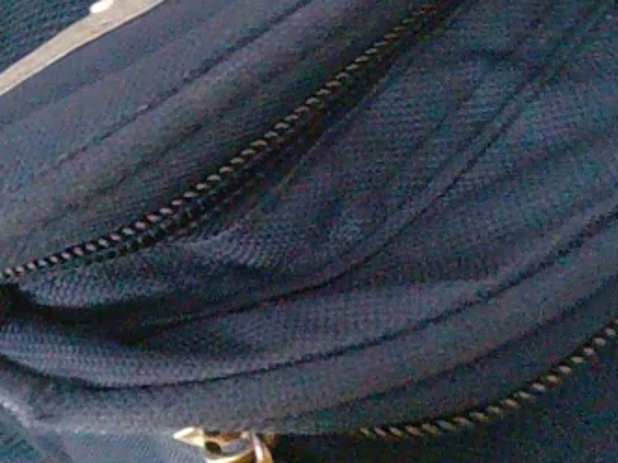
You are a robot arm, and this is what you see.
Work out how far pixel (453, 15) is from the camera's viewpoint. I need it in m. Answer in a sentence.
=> The estimated depth of pixel (453, 15) from the camera is 0.09 m.
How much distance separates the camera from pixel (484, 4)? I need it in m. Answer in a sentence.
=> The estimated depth of pixel (484, 4) from the camera is 0.09 m.
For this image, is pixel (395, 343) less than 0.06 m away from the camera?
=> no
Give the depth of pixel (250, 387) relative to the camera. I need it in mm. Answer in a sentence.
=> Pixel (250, 387) is at a depth of 76 mm.
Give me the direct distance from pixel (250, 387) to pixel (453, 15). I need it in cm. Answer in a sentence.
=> Taking depth into account, pixel (250, 387) and pixel (453, 15) are 5 cm apart.
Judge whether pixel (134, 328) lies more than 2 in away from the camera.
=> yes
